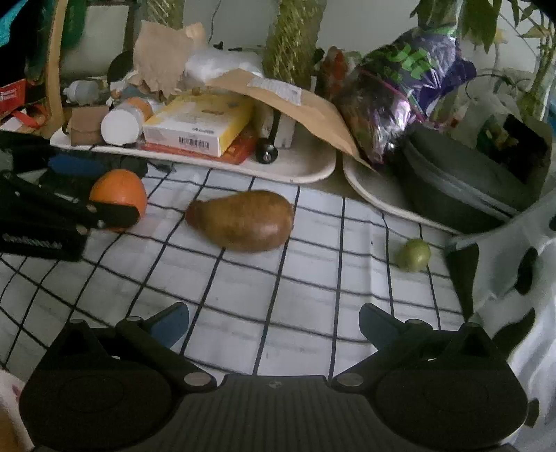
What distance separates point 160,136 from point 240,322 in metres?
0.232

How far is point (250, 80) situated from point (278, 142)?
83 mm

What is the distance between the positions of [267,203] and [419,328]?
13.9 centimetres

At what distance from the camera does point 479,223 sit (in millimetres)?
206

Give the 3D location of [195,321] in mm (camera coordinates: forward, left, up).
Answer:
(161, 53, -52)

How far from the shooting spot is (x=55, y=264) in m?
0.165

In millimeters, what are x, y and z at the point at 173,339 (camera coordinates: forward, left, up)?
(107, 47, -45)

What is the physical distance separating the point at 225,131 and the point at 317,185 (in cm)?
11.6

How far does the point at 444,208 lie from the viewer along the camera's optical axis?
0.216 meters

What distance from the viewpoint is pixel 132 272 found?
0.575ft

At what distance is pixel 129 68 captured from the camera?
53.6 cm

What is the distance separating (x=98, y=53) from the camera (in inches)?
20.60

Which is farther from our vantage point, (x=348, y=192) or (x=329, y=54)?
(x=329, y=54)

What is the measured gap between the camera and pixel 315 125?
234 mm

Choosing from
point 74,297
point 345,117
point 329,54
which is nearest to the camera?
point 74,297

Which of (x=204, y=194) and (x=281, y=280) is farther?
(x=204, y=194)

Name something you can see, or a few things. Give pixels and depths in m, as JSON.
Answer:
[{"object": "green fruit", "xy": [413, 254], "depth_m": 0.198}, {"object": "pear", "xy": [243, 220], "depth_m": 0.184}, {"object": "black case", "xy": [462, 181], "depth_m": 0.195}, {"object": "orange", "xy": [117, 194], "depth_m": 0.170}]

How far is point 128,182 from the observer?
17.8 cm
